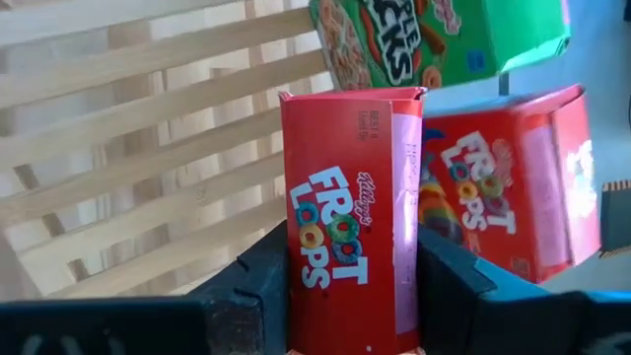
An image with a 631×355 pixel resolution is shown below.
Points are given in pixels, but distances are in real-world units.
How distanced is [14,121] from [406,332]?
0.645 ft

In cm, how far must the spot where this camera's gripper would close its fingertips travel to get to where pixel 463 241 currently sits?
6.5

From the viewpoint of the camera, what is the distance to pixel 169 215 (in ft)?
0.59

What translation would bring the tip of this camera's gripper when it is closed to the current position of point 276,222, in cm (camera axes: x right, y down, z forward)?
(-3.9, 1.0, 9.4)

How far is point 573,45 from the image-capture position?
1.90 metres

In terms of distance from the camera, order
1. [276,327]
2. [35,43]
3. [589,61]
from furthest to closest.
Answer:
1. [589,61]
2. [35,43]
3. [276,327]

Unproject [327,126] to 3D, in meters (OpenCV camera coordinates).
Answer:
(0.001, -0.012, 0.075)

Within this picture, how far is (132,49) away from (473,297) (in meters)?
0.19

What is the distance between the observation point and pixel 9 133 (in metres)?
0.15

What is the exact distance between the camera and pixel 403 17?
13.4 cm

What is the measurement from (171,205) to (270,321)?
5.41 inches

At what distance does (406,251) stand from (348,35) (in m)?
0.13

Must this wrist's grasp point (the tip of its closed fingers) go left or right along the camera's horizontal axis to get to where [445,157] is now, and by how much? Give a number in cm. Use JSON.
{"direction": "right", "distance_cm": 4.4}

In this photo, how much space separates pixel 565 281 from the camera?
2030mm

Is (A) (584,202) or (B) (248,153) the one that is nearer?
(A) (584,202)

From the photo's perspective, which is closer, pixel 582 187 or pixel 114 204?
pixel 582 187

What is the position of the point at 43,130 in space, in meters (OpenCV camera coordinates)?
(-0.137, -0.023, 0.156)

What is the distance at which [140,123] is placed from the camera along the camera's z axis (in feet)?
0.56

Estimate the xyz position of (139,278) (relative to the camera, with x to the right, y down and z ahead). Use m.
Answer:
(-0.102, 0.056, 0.178)

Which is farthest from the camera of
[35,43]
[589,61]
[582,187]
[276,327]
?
[589,61]

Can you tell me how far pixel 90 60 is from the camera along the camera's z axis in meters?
0.16

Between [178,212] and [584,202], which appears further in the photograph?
[178,212]

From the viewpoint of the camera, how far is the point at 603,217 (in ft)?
7.00

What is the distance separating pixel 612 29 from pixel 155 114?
9.347ft

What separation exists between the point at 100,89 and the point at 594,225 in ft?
0.79

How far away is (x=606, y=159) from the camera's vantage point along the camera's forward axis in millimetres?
2105

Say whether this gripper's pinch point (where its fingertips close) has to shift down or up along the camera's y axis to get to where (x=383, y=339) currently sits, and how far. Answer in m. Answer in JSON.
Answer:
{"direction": "down", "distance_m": 0.021}
